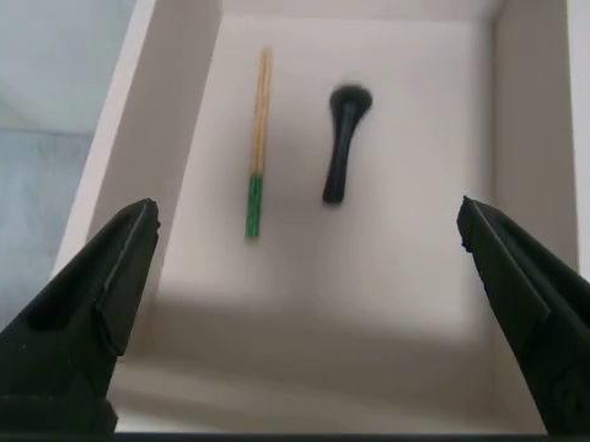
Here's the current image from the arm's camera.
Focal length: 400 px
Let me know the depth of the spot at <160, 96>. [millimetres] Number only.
380

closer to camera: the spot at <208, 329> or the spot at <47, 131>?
spot at <208, 329>

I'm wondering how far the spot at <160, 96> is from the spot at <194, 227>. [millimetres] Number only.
142

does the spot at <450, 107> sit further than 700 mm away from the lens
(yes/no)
no

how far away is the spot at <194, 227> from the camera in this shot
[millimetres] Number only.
440

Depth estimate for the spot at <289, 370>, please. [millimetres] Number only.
400

